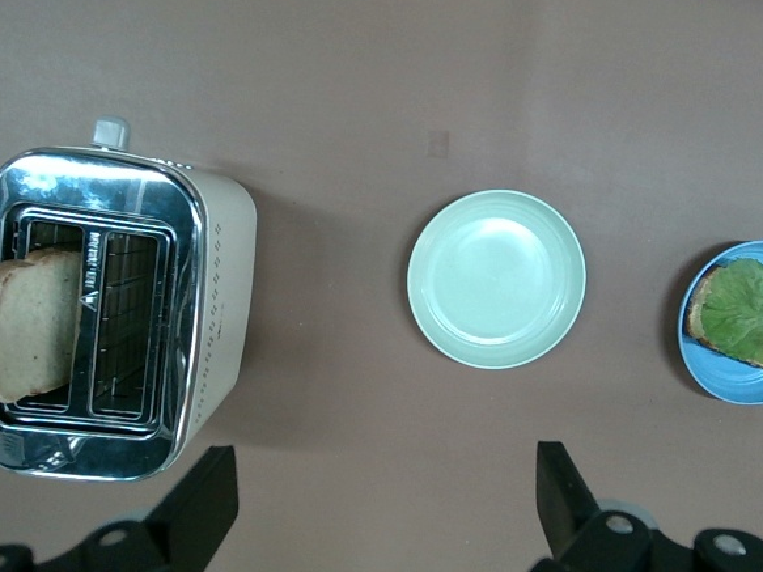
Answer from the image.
how much further forward from the fingertips to the toast slice at [38, 284]
[millimeters]
=> Estimated 189 mm.
how much further forward from the fingertips to the mint-green plate at [497, 267]
[millimeters]
=> Estimated 411 mm.
how much further forward from the fingertips to the toaster at [160, 231]
[millimeters]
=> Estimated 209 mm.
how much to move the arm left or right and up or down so it lines up with the toaster at [160, 231]
[millimeters]
=> Move 180 mm to the left and 68 mm up to align with the toaster at [160, 231].
vertical gripper-frame offset to the mint-green plate at [497, 267], in millimeters?
=> I'd say 22 mm up.
Which way should the end effector shift to line up with the toast slice at [38, 284], left or right?
=> Left for the toast slice at [38, 284].
